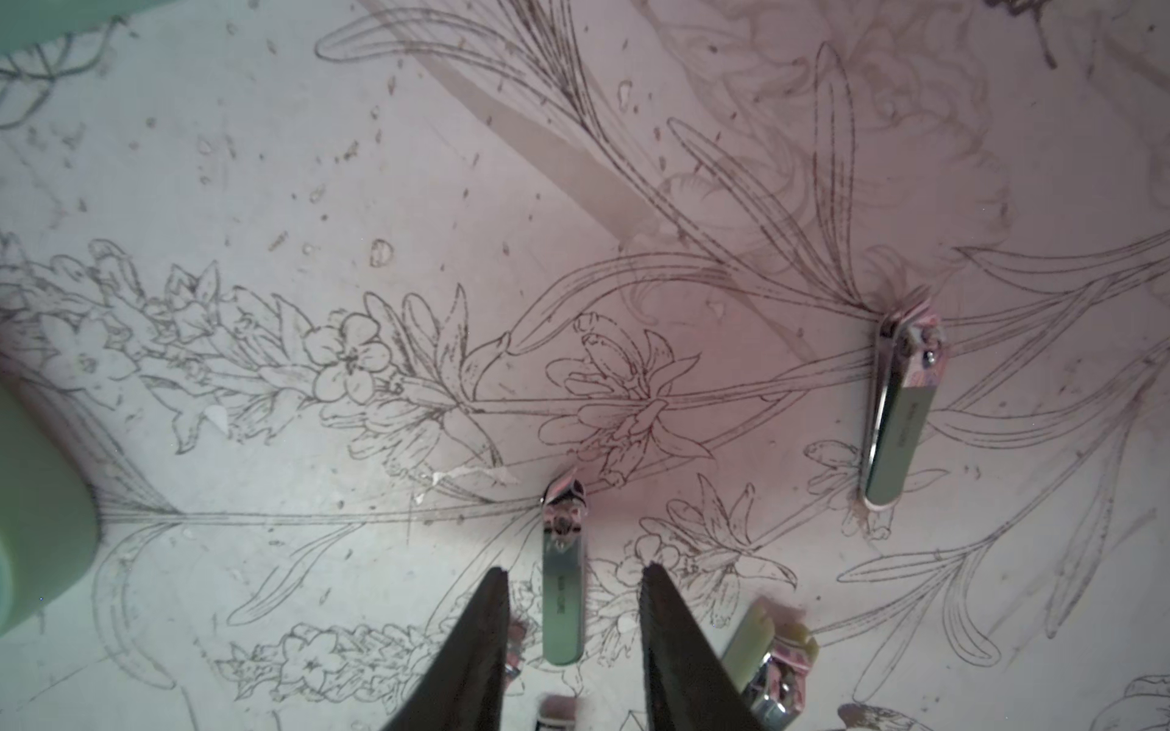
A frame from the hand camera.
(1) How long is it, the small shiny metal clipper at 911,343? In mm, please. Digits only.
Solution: 60
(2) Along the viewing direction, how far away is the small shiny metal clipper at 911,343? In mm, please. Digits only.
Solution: 106
